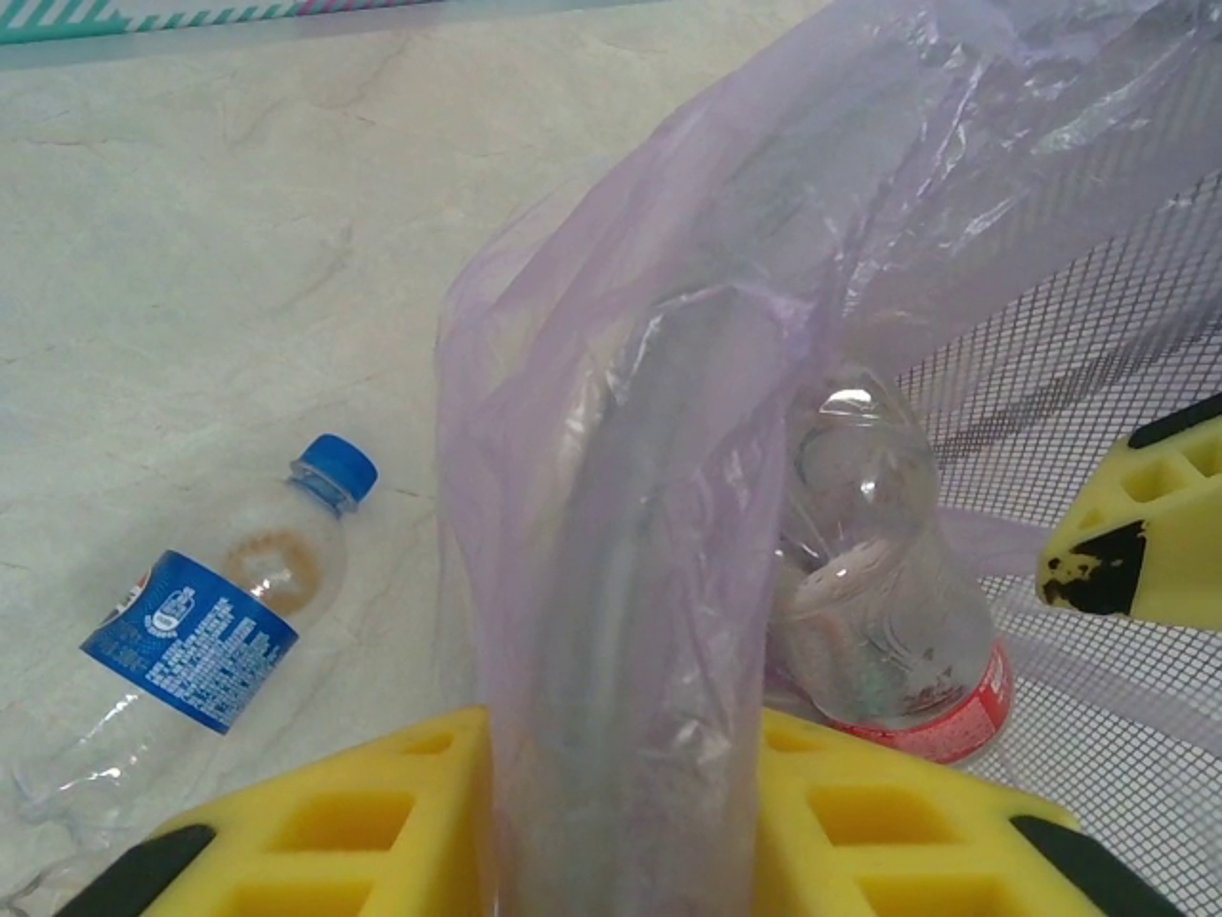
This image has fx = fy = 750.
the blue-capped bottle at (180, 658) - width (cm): 5.3
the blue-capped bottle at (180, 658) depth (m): 0.243
